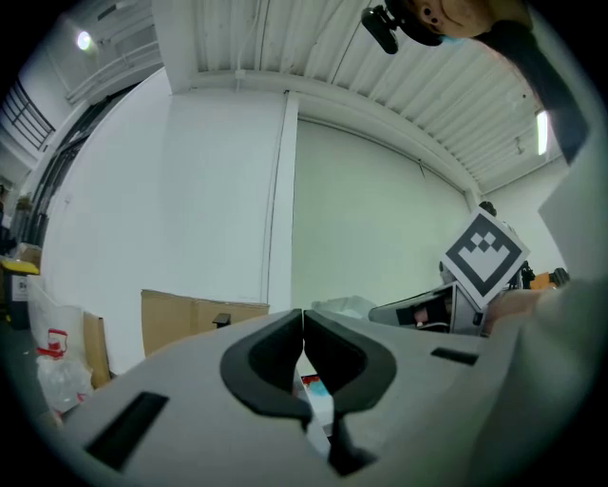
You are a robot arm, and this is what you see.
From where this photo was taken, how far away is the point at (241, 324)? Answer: Somewhere near 0.077 metres.
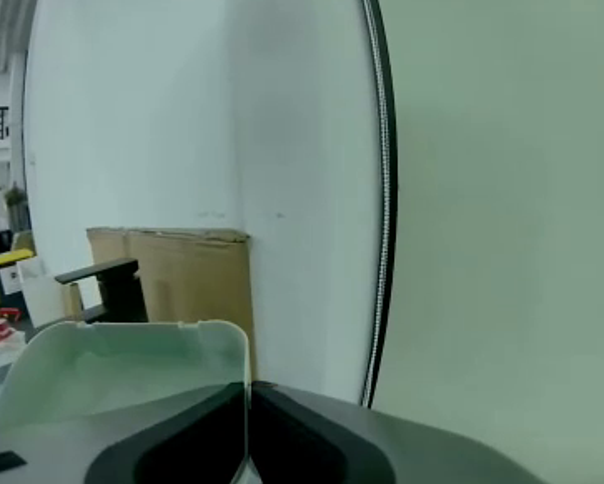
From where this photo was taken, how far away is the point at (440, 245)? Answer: Somewhere near 0.381 metres.
